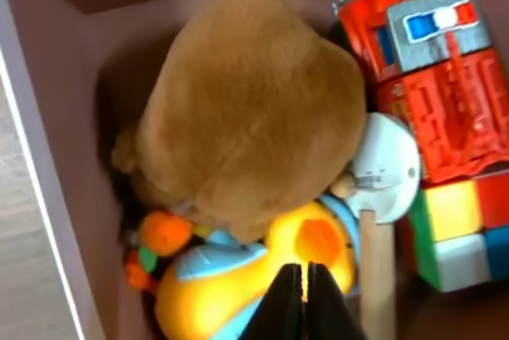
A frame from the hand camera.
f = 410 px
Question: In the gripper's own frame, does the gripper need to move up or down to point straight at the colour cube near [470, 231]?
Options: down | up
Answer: down

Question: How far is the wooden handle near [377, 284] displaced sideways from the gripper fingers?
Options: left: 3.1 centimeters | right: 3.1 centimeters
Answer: right: 3.1 centimeters

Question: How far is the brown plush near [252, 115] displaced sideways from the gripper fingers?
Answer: left: 2.0 centimeters

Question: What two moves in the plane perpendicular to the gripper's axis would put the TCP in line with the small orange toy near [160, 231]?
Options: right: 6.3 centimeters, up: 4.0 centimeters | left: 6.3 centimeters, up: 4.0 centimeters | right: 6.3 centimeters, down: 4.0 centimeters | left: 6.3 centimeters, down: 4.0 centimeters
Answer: left: 6.3 centimeters, down: 4.0 centimeters

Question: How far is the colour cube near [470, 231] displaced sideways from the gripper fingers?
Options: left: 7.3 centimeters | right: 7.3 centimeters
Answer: right: 7.3 centimeters

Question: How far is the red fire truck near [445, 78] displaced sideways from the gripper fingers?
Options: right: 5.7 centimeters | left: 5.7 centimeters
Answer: right: 5.7 centimeters

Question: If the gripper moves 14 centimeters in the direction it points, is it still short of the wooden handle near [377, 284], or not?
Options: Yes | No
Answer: No

